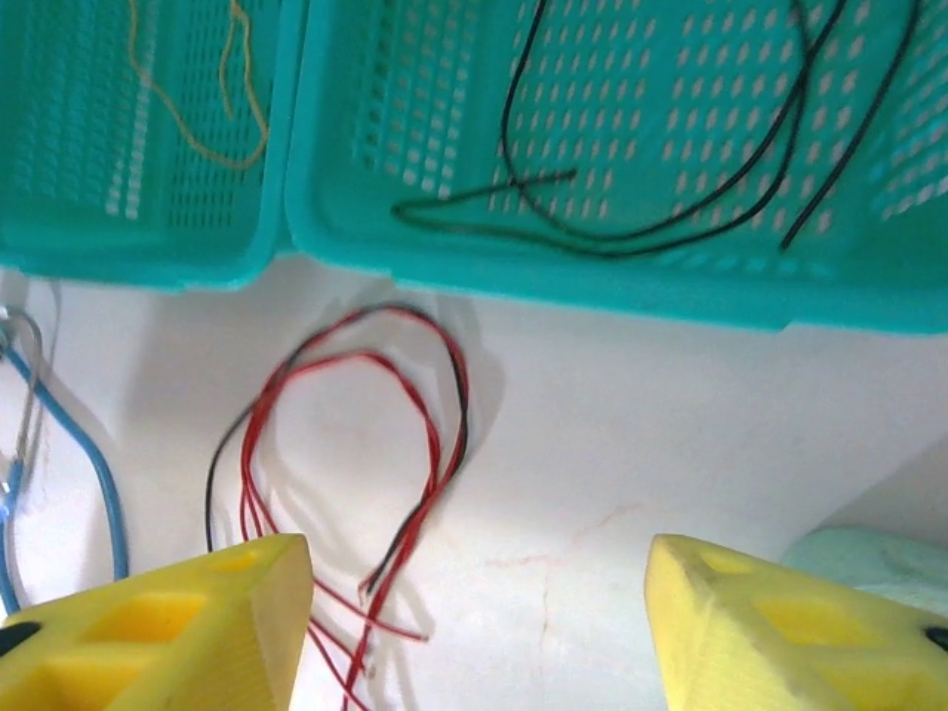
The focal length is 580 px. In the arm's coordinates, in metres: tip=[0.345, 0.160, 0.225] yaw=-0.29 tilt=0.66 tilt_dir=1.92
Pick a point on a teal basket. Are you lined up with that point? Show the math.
Teal basket: at (649, 95)
Where the gripper would land if lowered straight down: (656, 446)
Error right in the image ≈ -0.001 m
Error up in the image ≈ 0.173 m
Image right, in the arm's axes = (cos(yaw), sin(yaw)) = (cos(-0.29), sin(-0.29)) = (0.958, -0.286)
Image up, in the arm's axes = (-sin(yaw), cos(yaw)) = (0.286, 0.958)
Move = error right × image right + error up × image up = -0.001 × (0.958, -0.286) + 0.173 × (0.286, 0.958) = (0.049, 0.166) m
New position = tip + move = (0.345, 0.160) + (0.049, 0.166) = (0.394, 0.326) m
Length of the move = √(0.049² + 0.166²) = 0.173 m
Lined up (within 0.02 m)? 0.173 ≥ 0.02, so no
